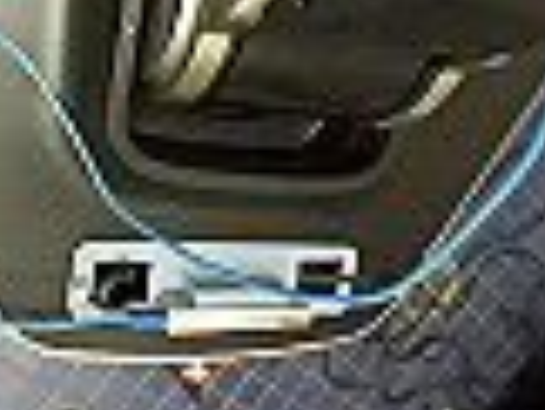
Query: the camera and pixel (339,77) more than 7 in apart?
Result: Yes.
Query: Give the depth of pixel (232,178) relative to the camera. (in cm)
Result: Seen from the camera, pixel (232,178) lies at a depth of 38.5 cm.
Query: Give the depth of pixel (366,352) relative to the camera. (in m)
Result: In camera coordinates, pixel (366,352) has a depth of 1.042 m.
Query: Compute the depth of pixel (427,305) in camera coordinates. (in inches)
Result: In this image, the depth of pixel (427,305) is roughly 42.6 in.
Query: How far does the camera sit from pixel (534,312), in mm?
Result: In camera coordinates, pixel (534,312) has a depth of 1224 mm.
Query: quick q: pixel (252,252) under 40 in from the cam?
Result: Yes.
